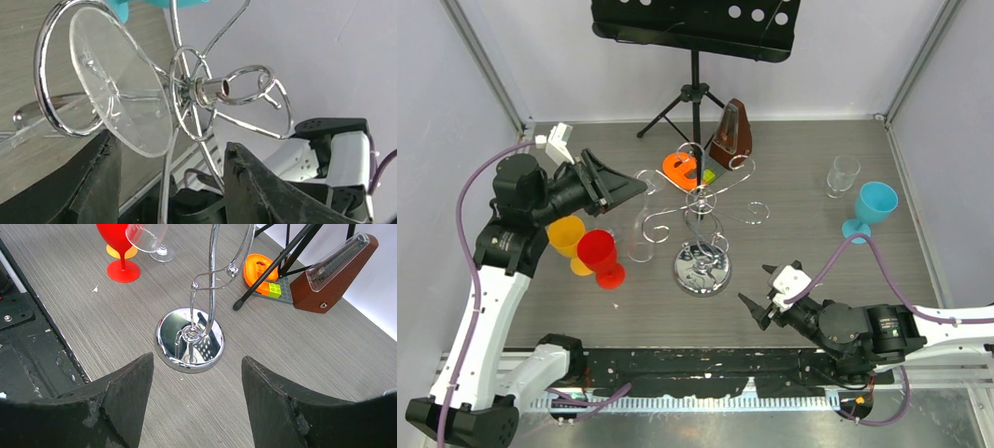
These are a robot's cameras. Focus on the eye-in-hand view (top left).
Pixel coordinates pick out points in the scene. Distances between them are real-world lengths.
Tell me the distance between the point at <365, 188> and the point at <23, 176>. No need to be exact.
Looks like 43 centimeters.
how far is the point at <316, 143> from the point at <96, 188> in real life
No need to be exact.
Estimated: 69 centimeters.
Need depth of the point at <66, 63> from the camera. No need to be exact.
It's about 62 centimeters away.
